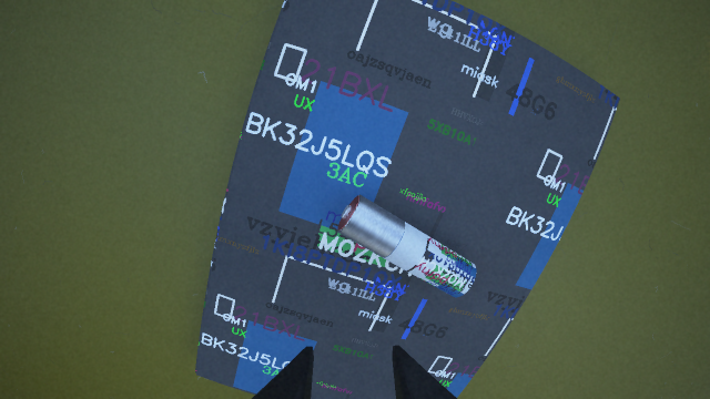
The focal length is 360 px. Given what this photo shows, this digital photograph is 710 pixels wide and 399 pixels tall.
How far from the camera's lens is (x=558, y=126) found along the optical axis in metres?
0.11

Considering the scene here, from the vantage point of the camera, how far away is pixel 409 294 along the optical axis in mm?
135

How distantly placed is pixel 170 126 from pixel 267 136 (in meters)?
0.04

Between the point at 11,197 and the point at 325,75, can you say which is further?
the point at 11,197

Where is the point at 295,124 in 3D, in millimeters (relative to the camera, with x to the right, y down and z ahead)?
(-19, -24, 113)

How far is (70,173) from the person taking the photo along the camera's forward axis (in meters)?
0.13

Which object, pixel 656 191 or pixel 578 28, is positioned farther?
pixel 656 191

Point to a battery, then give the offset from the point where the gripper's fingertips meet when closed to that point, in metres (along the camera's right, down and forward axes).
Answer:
[406, 246], offset (0.017, -0.040, -0.007)

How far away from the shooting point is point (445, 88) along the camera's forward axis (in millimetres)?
110

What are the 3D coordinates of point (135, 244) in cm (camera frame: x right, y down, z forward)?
(-9.9, 2.0, 13.9)

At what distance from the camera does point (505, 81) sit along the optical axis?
10.9 centimetres

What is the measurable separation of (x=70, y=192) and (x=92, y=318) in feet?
0.25

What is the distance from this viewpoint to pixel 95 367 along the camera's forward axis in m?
0.17

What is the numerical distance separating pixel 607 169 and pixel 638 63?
0.05 meters

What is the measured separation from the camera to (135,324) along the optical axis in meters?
0.15

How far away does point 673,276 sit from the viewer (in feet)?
0.50

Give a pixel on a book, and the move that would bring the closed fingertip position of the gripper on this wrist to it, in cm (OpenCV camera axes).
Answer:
(416,150), offset (2.1, -7.1, -0.3)

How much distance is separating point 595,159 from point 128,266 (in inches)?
8.22

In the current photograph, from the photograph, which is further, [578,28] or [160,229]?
[160,229]
